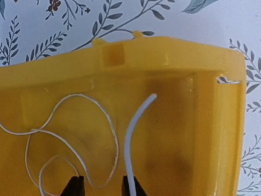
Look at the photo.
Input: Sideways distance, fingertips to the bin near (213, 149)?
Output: Around 2.0 inches right.
